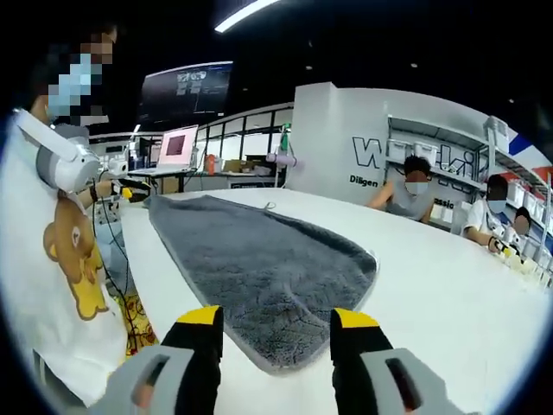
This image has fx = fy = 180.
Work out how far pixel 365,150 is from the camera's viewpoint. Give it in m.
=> Roughly 2.821 m
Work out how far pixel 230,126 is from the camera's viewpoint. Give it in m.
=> Roughly 4.941 m
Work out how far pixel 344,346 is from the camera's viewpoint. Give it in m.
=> Roughly 0.066 m
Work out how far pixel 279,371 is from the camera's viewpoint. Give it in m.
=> Roughly 0.118 m
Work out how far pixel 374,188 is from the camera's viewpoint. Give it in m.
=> Roughly 2.848 m
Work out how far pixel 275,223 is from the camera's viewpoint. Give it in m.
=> Roughly 0.500 m
